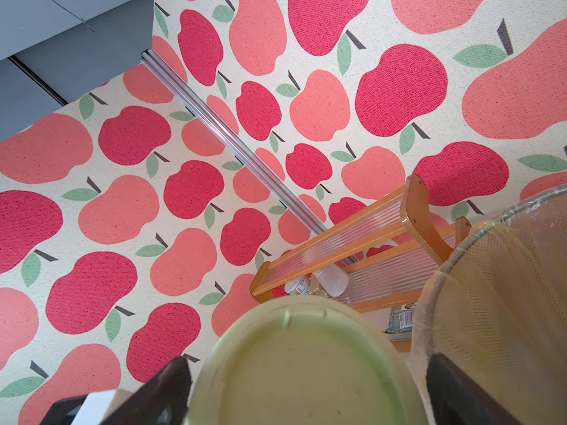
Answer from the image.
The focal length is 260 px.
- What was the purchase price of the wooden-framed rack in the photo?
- The photo does not show what the rack cost, so its price cannot be determined.
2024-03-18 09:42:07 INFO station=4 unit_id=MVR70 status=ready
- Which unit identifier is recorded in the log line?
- MVR70
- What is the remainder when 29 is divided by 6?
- The remainder when 29 is divided by 6 is 5.
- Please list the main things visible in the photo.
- Fruit-patterned surface, wooden-framed rack, mesh container, pale green round object, metal strip
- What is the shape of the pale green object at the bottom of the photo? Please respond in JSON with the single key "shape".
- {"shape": "round"}
